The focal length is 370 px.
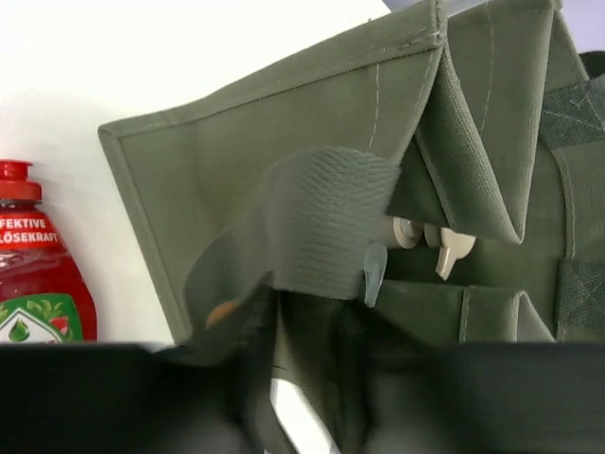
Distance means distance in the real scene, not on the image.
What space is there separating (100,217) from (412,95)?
260 mm

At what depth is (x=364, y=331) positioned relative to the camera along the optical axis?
8.6 cm

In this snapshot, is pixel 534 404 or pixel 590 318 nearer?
pixel 534 404

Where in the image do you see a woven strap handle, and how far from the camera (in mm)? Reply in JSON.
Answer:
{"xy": [321, 222], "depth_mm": 105}

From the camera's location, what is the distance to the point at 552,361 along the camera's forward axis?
0.03 metres

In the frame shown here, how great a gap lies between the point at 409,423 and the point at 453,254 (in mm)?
207

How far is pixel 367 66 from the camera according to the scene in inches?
4.96

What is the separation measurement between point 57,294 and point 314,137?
0.20 meters

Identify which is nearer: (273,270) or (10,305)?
(273,270)

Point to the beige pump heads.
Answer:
[440,246]

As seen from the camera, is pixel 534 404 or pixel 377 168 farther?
pixel 377 168

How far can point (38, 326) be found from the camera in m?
0.23

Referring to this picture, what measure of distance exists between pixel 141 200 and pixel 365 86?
0.754ft

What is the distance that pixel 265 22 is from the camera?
1.242 feet

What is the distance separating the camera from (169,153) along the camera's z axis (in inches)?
11.42

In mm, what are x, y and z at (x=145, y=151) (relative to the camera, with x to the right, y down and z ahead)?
(-128, -63, 291)

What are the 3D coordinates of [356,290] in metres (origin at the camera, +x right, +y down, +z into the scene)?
(0.015, 0.017, 0.108)

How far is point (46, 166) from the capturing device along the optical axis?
26.1 centimetres

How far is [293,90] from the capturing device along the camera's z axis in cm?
15.9
